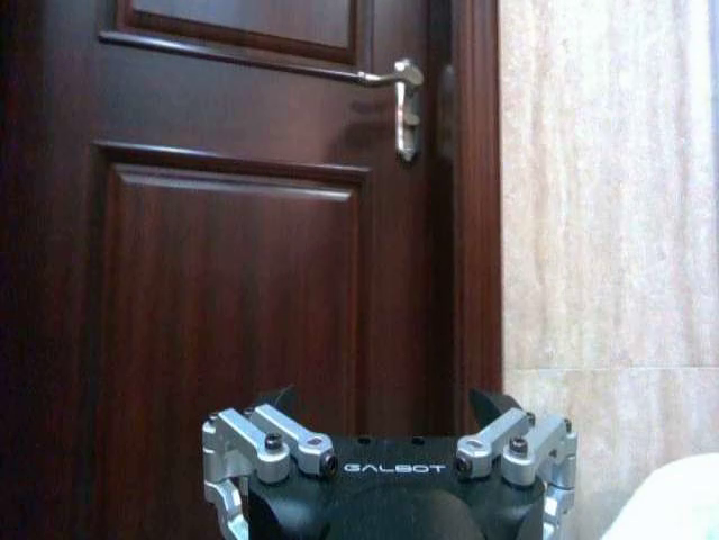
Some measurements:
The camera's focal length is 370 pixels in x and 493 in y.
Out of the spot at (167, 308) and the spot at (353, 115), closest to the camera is the spot at (167, 308).
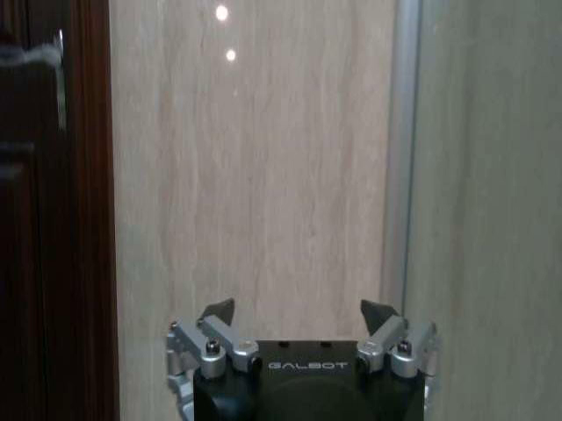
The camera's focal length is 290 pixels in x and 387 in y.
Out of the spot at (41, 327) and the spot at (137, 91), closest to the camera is the spot at (137, 91).
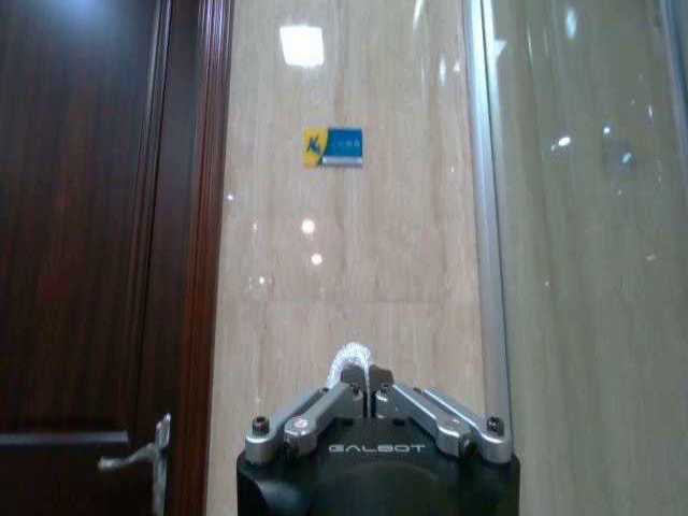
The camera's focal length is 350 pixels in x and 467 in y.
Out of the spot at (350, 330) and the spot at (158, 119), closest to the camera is the spot at (350, 330).
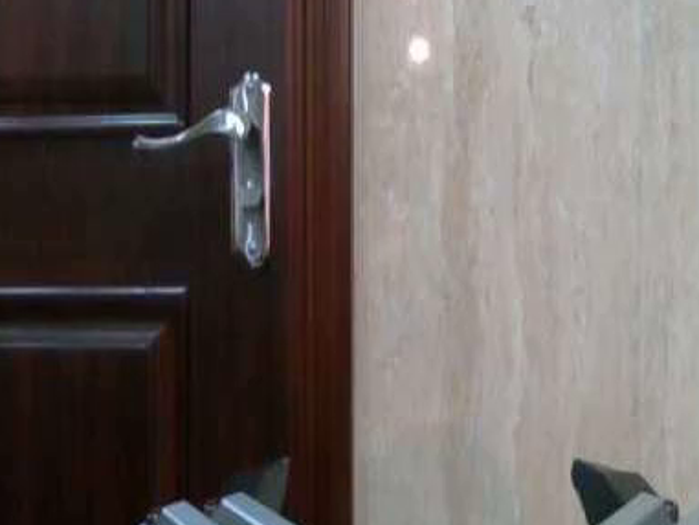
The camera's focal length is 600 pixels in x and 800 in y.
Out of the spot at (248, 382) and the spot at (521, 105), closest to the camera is the spot at (521, 105).
